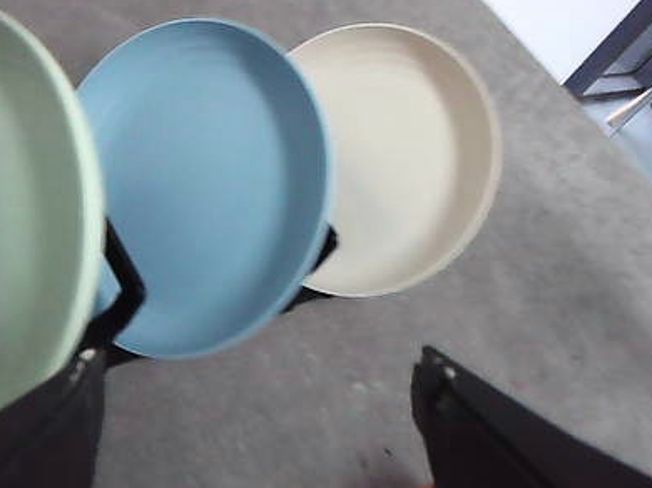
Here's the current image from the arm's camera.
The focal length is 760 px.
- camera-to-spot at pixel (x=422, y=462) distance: 0.544 metres
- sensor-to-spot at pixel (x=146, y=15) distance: 0.699 metres
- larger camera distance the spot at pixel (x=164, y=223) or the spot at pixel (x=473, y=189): the spot at pixel (x=473, y=189)
